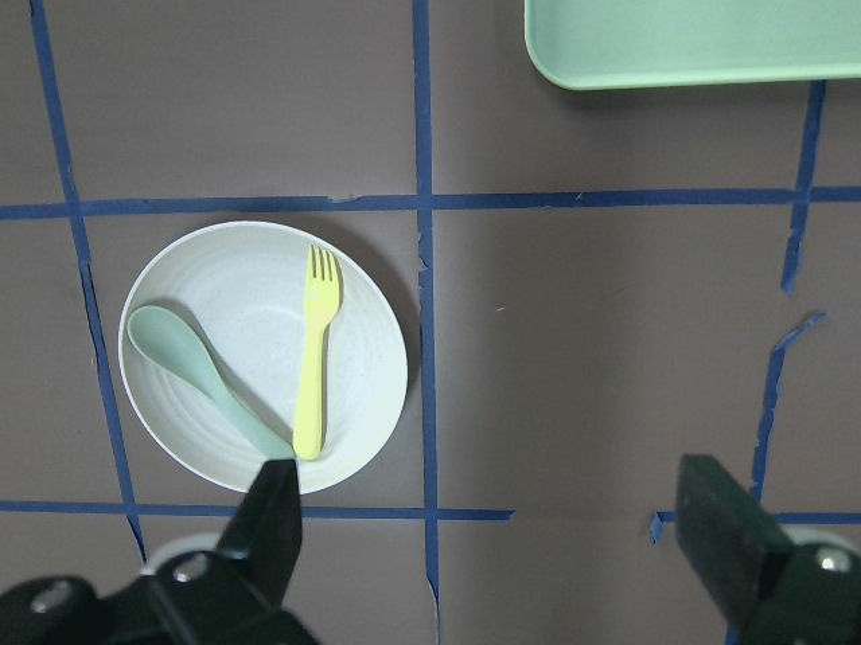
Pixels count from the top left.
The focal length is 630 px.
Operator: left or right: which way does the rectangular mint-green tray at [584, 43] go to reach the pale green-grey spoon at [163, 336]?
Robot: Left
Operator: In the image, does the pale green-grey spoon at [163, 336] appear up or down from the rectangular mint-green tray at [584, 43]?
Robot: Down
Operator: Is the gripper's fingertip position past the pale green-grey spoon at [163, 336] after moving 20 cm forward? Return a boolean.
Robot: False
